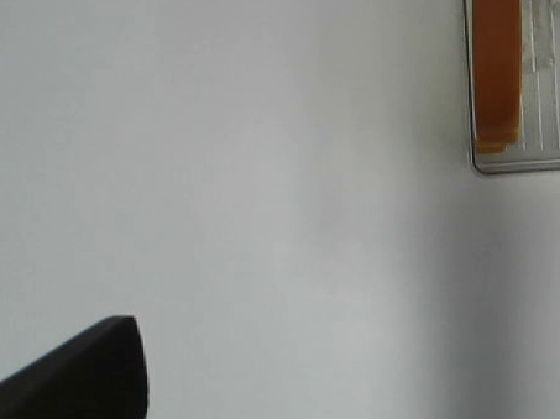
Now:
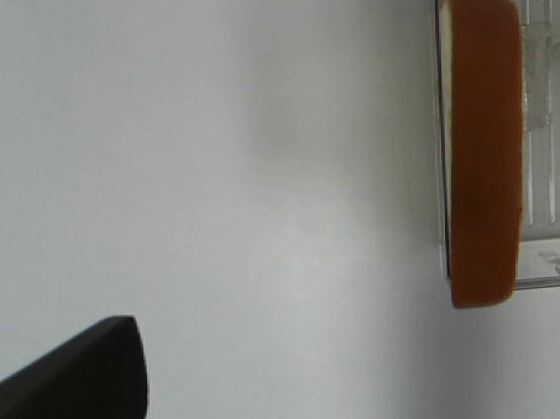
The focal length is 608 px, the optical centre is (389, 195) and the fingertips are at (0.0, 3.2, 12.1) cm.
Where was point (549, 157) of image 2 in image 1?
[554, 93]
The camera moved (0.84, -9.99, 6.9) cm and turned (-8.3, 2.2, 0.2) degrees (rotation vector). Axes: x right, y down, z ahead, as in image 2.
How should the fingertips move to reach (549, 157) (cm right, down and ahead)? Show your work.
Same point in image 1: (554, 93)
Lens distortion: small
With the camera's turn undone = (554, 93) rotated by (8.3, -2.2, -0.2) degrees = (534, 0)
Disparity in y = 0 - 157 = -157 px
Pixels from centre = 0 - 195 = -195 px
Depth = (focal length * move down - pixels from centre * move ahead) / disparity = (608 * (-9.99) - (-195) * 6.9) / (-157) = (-6073.92 - (-1345.5)) / (-157) = -4728.42 / (-157) = 30.1 cm
Right of the camera = (x - centre x) * depth / focal length = (549 - 389) * 30.1 / 608 = 7.9 cm
Down from the camera = (y - centre y) * depth / focal length = (157 - 195) * 30.1 / 608 = -1.9 cm
Offset = (right, down, depth) - fingertips = (7.9, -1.9, 30.1) - (0.0, 3.2, 12.1) = (7.9, -5.1, 18.0) cm
Is that point where the fingertips would close? no
